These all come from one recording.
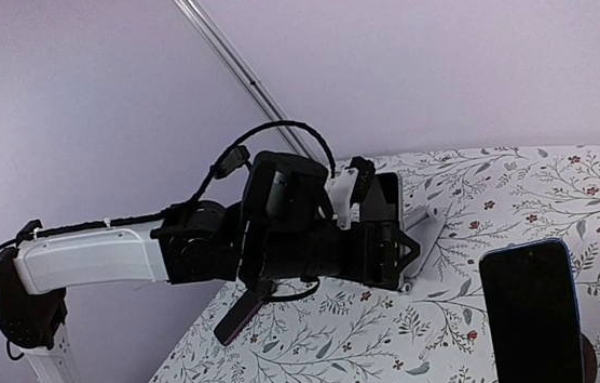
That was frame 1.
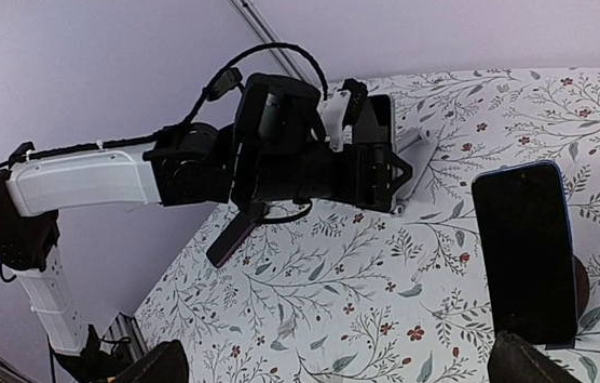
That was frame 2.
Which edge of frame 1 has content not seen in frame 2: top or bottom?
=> top
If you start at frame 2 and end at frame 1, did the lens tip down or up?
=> up
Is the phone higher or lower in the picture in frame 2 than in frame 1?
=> higher
